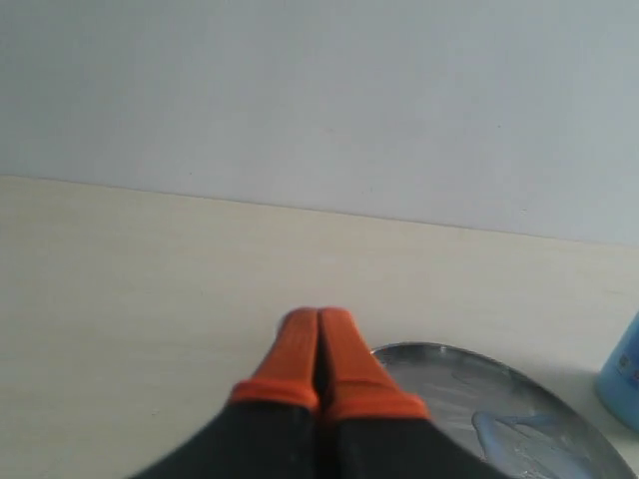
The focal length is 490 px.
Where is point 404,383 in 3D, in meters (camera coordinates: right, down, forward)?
(0.077, 0.147, 0.435)

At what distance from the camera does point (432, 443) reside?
67 millimetres

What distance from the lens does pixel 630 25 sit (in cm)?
63.1

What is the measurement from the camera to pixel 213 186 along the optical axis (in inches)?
26.43

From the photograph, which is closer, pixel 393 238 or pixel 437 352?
pixel 437 352

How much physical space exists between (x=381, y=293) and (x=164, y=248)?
250mm

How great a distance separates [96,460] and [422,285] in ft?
1.255

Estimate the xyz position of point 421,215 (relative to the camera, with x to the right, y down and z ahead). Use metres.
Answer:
(0.157, -0.003, 0.740)

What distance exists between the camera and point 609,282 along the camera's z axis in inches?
26.82

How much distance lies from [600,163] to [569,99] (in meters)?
0.125

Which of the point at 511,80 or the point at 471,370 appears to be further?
the point at 511,80

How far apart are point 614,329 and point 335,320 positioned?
593 millimetres

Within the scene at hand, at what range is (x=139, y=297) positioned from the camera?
474mm

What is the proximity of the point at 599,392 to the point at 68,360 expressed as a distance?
1.568 feet

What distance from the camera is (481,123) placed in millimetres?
675

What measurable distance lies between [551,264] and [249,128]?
46.0 cm

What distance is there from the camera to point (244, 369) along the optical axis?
419 mm

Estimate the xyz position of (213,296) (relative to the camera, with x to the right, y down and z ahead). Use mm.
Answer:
(-105, 80, 495)

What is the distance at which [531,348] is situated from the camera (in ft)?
1.704

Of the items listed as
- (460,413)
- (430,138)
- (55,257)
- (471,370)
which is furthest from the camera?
(430,138)

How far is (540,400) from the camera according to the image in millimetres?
443

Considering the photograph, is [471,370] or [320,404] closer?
[320,404]

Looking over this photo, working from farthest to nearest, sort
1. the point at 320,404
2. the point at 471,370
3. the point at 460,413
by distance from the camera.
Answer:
the point at 471,370 > the point at 460,413 > the point at 320,404
